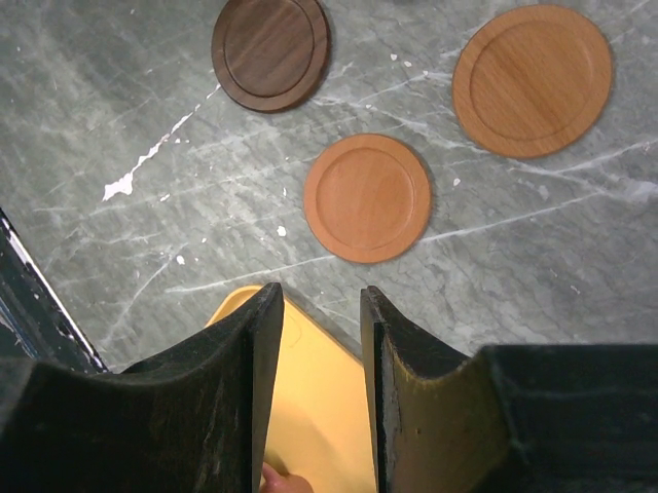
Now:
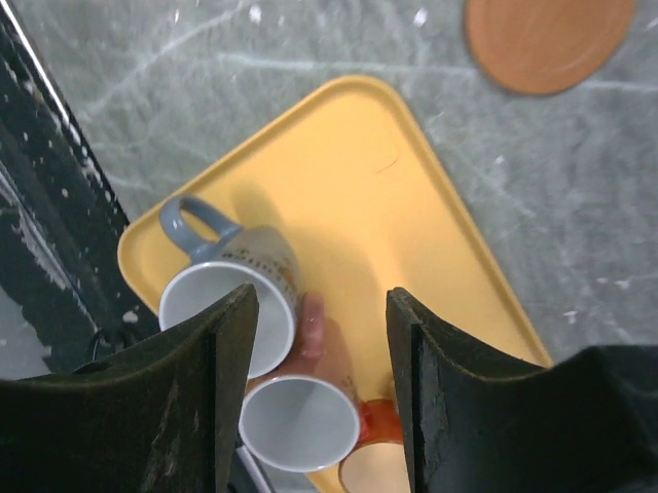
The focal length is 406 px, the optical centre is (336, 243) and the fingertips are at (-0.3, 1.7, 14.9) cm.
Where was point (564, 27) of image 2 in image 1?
[382, 209]
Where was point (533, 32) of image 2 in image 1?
[360, 219]
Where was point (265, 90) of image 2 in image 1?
[200, 306]
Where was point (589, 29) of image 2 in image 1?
[402, 204]
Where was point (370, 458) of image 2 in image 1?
out of view
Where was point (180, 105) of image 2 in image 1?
[152, 328]
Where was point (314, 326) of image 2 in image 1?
out of view
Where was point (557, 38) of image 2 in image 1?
[381, 217]
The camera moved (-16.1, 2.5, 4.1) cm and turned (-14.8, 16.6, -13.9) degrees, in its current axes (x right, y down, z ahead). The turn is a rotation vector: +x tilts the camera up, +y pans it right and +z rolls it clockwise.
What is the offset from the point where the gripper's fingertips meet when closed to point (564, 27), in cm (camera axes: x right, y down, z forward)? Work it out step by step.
In image 1: (382, 209)
Lens distortion: small
Without the rotation = (382, 209) rotated by (14.8, -16.6, 13.9) degrees = (284, 97)
Shift in x = 284 − 564 = -280 px
Pixels from centre = 284 − 336 = -52 px
Depth = (focal length × move right − pixels from centre × move ahead) / shift = (406 × (-16.1) − (-52) × 4.1) / (-280) = (-6536.6 − (-213.2)) / (-280) = -6323.4 / (-280) = 22.6 cm
Right of the camera ≈ 12.9 cm
Down from the camera ≈ -12.2 cm
From the fingertips = (right, down, depth) − fingertips = (12.9, -12.2, 22.6) − (-0.3, 1.7, 14.9) = (13.2, -13.9, 7.7) cm
Would closing now pinch that exact spot? no
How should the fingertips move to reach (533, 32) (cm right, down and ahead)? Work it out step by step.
In image 1: (360, 219)
Lens distortion: small
Without the rotation = (360, 219) rotated by (14.8, -16.6, 13.9) degrees = (258, 100)
Shift in x = 258 − 533 = -275 px
Pixels from centre = 258 − 336 = -78 px
Depth = (focal length × move right − pixels from centre × move ahead) / shift = (406 × (-16.1) − (-78) × 4.1) / (-275) = (-6536.6 − (-319.8)) / (-275) = -6216.8 / (-275) = 22.6 cm
Right of the camera ≈ 11.1 cm
Down from the camera ≈ -11.9 cm
From the fingertips = (right, down, depth) − fingertips = (11.1, -11.9, 22.6) − (-0.3, 1.7, 14.9) = (11.4, -13.6, 7.7) cm
Would closing now pinch that exact spot? no
